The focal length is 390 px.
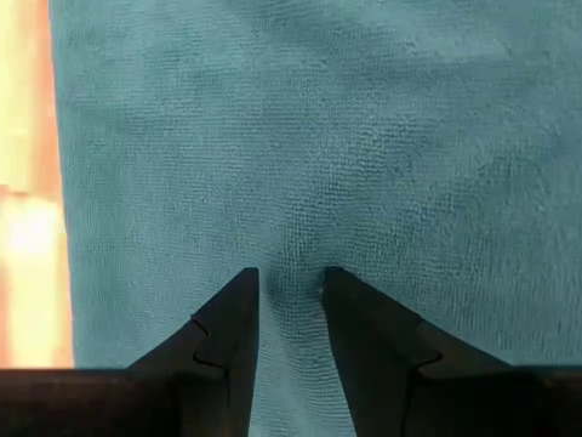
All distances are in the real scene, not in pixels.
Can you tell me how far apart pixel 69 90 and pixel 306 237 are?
0.097 meters

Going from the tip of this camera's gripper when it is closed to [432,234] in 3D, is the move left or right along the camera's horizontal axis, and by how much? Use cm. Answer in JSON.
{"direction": "right", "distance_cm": 3.3}

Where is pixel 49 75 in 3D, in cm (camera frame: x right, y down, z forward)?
(-8.6, -5.1, 13.3)

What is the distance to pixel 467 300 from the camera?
3.97 inches

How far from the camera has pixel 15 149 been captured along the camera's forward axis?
0.475 ft

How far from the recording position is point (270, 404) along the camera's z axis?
0.123 m

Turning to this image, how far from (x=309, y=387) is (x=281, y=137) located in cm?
7.4

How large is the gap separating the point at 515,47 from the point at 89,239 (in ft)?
0.455

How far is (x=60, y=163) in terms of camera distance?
13.7 centimetres

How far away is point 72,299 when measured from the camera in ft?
0.471

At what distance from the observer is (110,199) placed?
0.130m

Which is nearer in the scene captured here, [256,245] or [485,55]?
[485,55]

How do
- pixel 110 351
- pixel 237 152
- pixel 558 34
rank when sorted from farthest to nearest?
pixel 110 351, pixel 237 152, pixel 558 34

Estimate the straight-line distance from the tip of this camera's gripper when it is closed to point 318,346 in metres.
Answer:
0.020

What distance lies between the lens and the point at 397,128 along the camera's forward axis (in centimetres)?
9.8

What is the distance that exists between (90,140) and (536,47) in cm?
12.9

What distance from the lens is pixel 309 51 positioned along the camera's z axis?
4.11 inches

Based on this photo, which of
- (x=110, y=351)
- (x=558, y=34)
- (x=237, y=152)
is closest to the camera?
(x=558, y=34)

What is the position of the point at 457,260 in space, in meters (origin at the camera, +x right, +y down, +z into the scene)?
(0.041, 0.010, 0.100)

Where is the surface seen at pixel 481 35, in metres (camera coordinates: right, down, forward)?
(0.043, -0.041, 0.091)

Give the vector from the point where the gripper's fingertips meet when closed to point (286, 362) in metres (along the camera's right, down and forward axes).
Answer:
(-0.003, 0.024, 0.009)

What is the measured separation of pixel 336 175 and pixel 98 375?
81 millimetres

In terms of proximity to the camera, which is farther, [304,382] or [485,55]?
[304,382]

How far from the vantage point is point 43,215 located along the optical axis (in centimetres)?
14.5

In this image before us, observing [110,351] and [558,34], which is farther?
[110,351]

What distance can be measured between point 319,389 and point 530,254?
6.7 centimetres

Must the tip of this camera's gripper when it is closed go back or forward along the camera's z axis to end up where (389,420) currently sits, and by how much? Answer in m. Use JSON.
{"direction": "back", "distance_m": 0.041}
